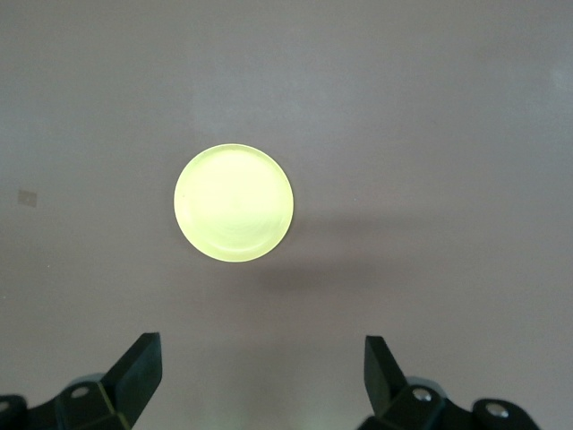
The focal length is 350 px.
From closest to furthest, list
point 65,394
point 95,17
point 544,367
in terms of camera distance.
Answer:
point 65,394 → point 95,17 → point 544,367

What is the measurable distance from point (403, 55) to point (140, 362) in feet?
1.78

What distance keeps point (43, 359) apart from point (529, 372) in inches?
33.37

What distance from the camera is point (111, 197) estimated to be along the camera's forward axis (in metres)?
0.56

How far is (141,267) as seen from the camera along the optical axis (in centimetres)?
57.5

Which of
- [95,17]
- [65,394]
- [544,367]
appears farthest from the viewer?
[544,367]

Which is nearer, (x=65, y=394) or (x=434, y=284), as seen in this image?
(x=65, y=394)

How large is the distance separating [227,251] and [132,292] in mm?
182

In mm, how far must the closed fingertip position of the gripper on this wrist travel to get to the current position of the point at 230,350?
474

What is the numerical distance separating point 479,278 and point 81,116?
27.26 inches

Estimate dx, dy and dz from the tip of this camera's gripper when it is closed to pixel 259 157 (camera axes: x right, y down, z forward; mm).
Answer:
(-35, -152, 376)

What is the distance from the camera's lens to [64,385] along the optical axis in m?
0.61

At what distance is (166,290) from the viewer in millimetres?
581

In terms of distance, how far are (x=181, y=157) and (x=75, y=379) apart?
43.9cm

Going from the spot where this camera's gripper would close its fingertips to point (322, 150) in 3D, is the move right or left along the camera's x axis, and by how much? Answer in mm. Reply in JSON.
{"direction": "right", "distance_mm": 64}

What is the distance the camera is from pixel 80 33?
51.8 cm

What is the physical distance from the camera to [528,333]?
22.97 inches

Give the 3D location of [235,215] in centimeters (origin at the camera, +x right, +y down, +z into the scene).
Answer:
(-8.6, -0.2, 55.7)

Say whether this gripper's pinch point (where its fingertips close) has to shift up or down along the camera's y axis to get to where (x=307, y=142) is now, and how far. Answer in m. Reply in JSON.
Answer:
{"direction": "up", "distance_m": 0.174}

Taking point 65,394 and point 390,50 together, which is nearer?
point 65,394

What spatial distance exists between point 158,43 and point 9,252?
0.42m

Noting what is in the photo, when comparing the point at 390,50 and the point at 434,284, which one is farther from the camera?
the point at 434,284

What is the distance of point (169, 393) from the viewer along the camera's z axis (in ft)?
2.00

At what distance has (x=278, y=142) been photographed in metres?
0.54

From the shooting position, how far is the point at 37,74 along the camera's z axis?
52.8 cm

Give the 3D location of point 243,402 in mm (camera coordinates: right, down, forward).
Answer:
(-80, 331, 611)

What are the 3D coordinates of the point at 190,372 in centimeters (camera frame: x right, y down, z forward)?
(-17.3, 27.3, 60.4)
